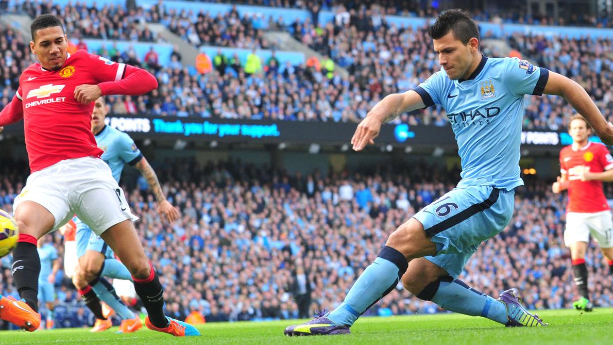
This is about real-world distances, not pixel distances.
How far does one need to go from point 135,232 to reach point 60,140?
36.3 inches

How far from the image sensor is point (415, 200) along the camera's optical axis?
25.8 m

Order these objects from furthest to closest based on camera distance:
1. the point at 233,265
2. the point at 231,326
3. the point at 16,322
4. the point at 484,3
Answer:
the point at 484,3, the point at 233,265, the point at 231,326, the point at 16,322

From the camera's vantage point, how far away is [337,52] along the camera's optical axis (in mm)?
28693

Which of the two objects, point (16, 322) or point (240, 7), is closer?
point (16, 322)

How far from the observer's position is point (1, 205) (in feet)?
63.5

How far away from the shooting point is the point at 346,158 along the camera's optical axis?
2821 centimetres

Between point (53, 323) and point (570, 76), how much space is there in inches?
875

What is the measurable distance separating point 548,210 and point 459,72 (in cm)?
2222

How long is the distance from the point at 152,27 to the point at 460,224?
22.4 metres

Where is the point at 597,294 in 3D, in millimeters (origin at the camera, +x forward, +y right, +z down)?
(22816, 8319, 3478)

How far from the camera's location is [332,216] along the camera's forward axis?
23.5 meters

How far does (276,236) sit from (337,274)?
2012 millimetres

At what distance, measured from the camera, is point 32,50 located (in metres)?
6.39

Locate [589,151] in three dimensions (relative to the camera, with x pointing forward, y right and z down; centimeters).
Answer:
(1093, 388, -29)

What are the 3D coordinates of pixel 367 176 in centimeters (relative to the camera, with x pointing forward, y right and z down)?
(2635, 200, 14)

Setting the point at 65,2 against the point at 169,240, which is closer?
the point at 169,240

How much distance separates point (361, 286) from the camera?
5333 millimetres

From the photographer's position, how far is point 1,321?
53.0ft

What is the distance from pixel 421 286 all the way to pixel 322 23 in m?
25.9

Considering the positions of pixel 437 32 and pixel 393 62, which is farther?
pixel 393 62

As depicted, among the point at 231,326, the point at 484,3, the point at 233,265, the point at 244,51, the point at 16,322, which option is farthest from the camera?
the point at 484,3

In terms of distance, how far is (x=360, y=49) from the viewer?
29.0 m
